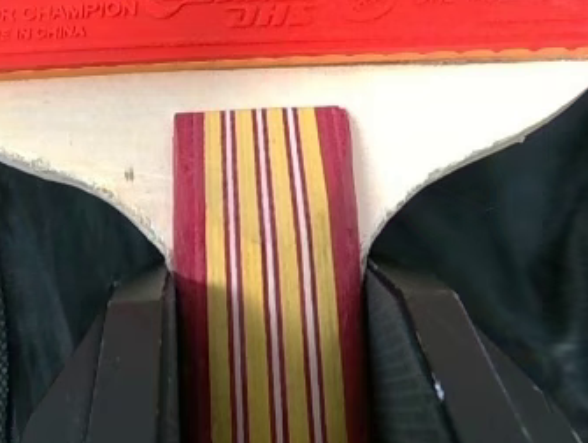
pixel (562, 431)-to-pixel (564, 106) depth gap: 4 cm
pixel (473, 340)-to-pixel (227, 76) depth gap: 3 cm
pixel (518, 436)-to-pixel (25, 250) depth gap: 5 cm
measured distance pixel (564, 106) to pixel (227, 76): 5 cm
